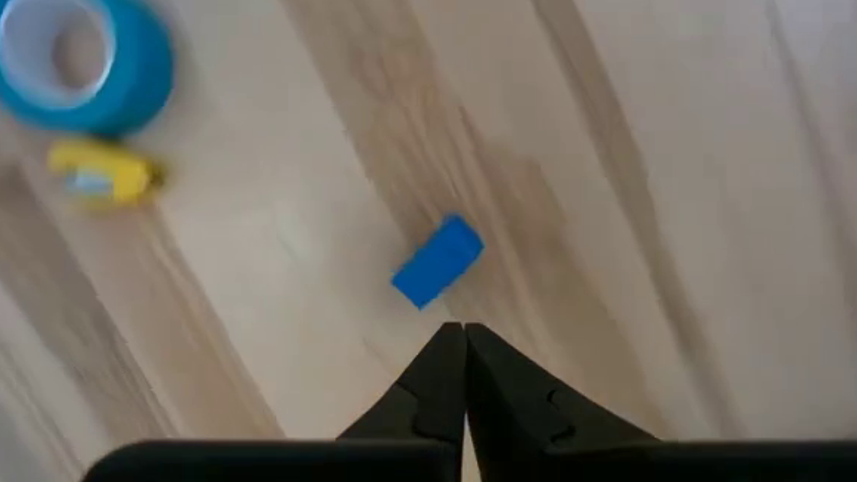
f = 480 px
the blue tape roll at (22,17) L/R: Left.
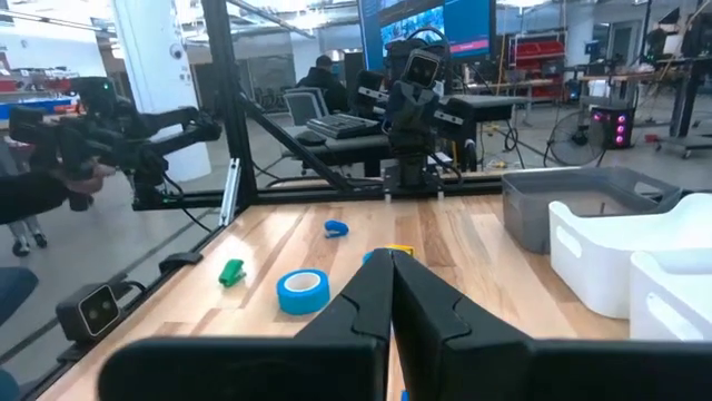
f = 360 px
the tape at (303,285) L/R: Left.
